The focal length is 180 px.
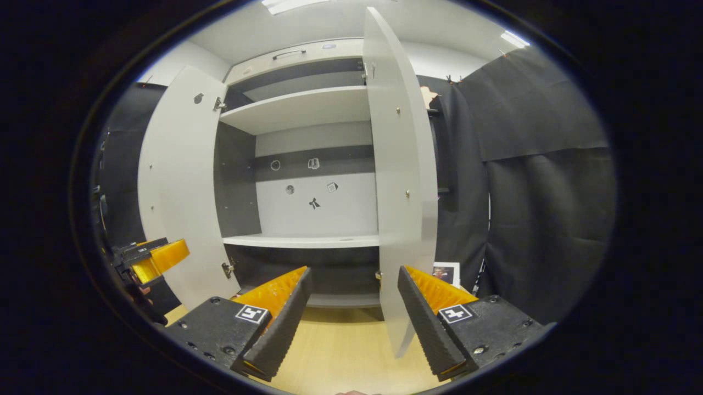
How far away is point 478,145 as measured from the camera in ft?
2.809

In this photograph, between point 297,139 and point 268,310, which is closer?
point 268,310

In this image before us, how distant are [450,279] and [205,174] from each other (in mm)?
933

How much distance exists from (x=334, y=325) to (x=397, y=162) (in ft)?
2.178

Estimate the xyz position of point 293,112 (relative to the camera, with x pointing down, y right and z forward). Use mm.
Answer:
(-325, -190, 475)

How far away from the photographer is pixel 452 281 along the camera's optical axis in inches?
21.50

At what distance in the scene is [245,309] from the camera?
0.064m

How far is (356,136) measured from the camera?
0.638m

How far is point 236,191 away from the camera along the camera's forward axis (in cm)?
54.0

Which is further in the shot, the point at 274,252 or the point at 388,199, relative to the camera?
the point at 274,252

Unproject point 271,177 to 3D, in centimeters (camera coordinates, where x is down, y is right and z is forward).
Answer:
(-11.5, -34.2, 67.5)

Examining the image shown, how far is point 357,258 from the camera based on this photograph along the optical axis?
2.272 ft

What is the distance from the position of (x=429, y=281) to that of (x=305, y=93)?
0.501 metres

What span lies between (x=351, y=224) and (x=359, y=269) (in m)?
0.216

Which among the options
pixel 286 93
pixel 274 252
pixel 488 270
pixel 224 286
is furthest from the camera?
pixel 488 270

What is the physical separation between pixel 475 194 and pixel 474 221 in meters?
0.192

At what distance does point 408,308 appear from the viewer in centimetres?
10.2

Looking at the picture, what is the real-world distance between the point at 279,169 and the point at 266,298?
0.670 metres

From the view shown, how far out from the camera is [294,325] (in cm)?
8.0

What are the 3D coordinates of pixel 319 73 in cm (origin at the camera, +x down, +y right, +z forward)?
(-49.6, -11.2, 44.0)

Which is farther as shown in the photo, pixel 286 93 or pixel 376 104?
pixel 286 93

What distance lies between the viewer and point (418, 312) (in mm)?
82

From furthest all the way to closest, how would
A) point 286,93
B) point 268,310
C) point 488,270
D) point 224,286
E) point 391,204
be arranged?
1. point 488,270
2. point 286,93
3. point 224,286
4. point 391,204
5. point 268,310
